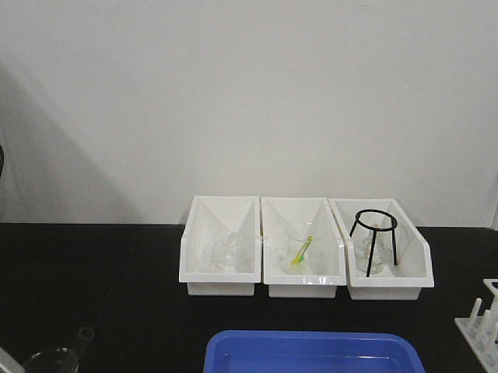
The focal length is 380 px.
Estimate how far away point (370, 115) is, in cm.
88.1
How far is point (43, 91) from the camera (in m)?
0.862
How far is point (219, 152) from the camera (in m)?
0.922
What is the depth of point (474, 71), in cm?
83.2
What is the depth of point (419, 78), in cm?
84.7
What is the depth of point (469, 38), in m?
0.802
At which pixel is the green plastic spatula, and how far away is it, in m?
(300, 256), 0.831 m
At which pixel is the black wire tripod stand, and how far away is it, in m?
(356, 222), 0.890 m
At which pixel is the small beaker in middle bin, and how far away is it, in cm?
(296, 233), 90.5 cm
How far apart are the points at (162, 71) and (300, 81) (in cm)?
30.7
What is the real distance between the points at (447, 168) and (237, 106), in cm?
52.9
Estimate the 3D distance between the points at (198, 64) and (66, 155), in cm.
39.9
